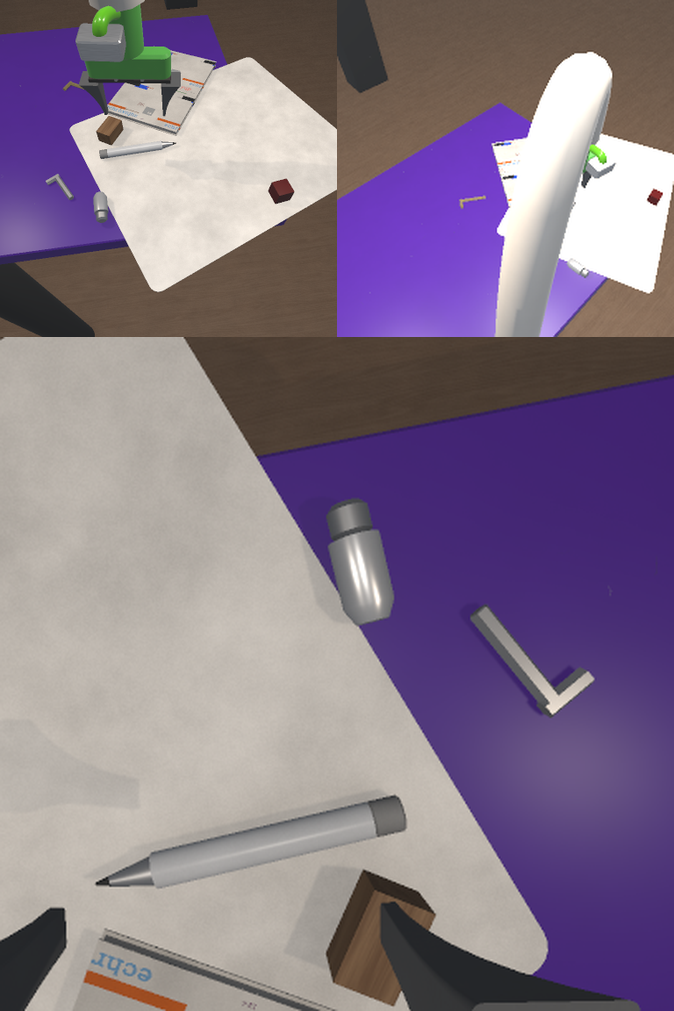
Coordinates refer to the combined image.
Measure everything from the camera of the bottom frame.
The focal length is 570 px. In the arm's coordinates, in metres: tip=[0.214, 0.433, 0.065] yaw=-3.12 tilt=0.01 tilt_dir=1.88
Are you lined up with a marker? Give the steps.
Marker: at (264, 844)
Going straight down, the gripper lands at: (237, 825)
Gap right in the picture ≈ 0.012 m
Gap up in the picture ≈ -0.004 m
Picture right, in the arm's axes = (cos(yaw), sin(yaw)) = (cos(-3.12), sin(-3.12)) = (-1.000, -0.022)
Picture up, in the arm's axes = (-sin(yaw), cos(yaw)) = (0.022, -1.000)
Move = gap right × picture right + gap up × picture up = 0.012 × (-1.000, -0.022) + (-0.004) × (0.022, -1.000) = (-0.012, 0.004) m
Goal = tip + move = (0.214, 0.433) + (-0.012, 0.004) = (0.202, 0.437) m
Distance to move = √((-0.012)² + 0.004²) = 0.013 m
Lined up (within 0.02 m)? 0.013 < 0.02, so yes
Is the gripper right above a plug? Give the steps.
Plug: at (360, 562)
Going straight down, the gripper lands at: (237, 825)
Gap right in the picture ≈ 0.050 m
Gap up in the picture ≈ 0.107 m
Picture right, in the arm's axes = (cos(yaw), sin(yaw)) = (cos(-3.12), sin(-3.12)) = (-1.000, -0.022)
Picture up, in the arm's axes = (-sin(yaw), cos(yaw)) = (0.022, -1.000)
Move = gap right × picture right + gap up × picture up = 0.050 × (-1.000, -0.022) + 0.107 × (0.022, -1.000) = (-0.048, -0.108) m
Goal = tip + move = (0.214, 0.433) + (-0.048, -0.108) = (0.166, 0.325) m
Distance to move = √((-0.048)² + (-0.108)²) = 0.118 m
Lined up (within 0.02 m)? 0.118 ≥ 0.02, so no
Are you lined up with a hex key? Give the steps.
Hex key: at (527, 669)
Going straight down, the gripper lands at: (237, 825)
Gap right in the picture ≈ 0.122 m
Gap up in the picture ≈ 0.065 m
Picture right, in the arm's axes = (cos(yaw), sin(yaw)) = (cos(-3.12), sin(-3.12)) = (-1.000, -0.022)
Picture up, in the arm's axes = (-sin(yaw), cos(yaw)) = (0.022, -1.000)
Move = gap right × picture right + gap up × picture up = 0.122 × (-1.000, -0.022) + 0.065 × (0.022, -1.000) = (-0.121, -0.068) m
Goal = tip + move = (0.214, 0.433) + (-0.121, -0.068) = (0.093, 0.365) m
Distance to move = √((-0.121)² + (-0.068)²) = 0.139 m
Lined up (within 0.02 m)? 0.139 ≥ 0.02, so no
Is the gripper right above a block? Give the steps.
Block: at (361, 937)
Going straight down, the gripper lands at: (237, 825)
Gap right in the picture ≈ 0.050 m
Gap up in the picture ≈ -0.040 m
Picture right, in the arm's axes = (cos(yaw), sin(yaw)) = (cos(-3.12), sin(-3.12)) = (-1.000, -0.022)
Picture up, in the arm's axes = (-sin(yaw), cos(yaw)) = (0.022, -1.000)
Move = gap right × picture right + gap up × picture up = 0.050 × (-1.000, -0.022) + (-0.040) × (0.022, -1.000) = (-0.051, 0.039) m
Goal = tip + move = (0.214, 0.433) + (-0.051, 0.039) = (0.163, 0.472) m
Distance to move = √((-0.051)² + 0.039²) = 0.064 m
Lined up (within 0.02 m)? 0.064 ≥ 0.02, so no
